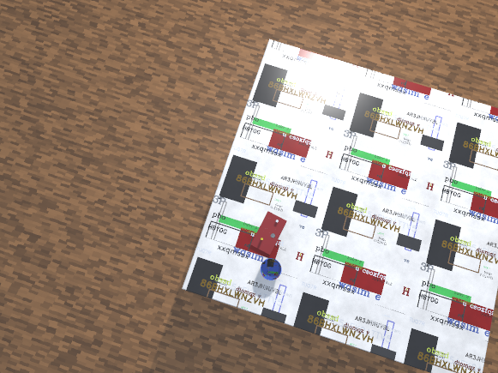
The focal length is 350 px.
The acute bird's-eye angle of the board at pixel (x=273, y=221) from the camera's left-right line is 62 degrees.
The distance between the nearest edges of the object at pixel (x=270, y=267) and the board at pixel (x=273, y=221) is 7mm.
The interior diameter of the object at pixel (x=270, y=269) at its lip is 45mm.
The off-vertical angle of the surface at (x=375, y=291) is 90 degrees.
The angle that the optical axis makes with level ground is 82 degrees.
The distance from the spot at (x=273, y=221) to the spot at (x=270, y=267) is 104mm.
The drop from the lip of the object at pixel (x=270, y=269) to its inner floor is 43mm.
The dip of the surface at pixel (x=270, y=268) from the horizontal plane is 0 degrees.
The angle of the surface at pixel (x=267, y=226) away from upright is 90 degrees.
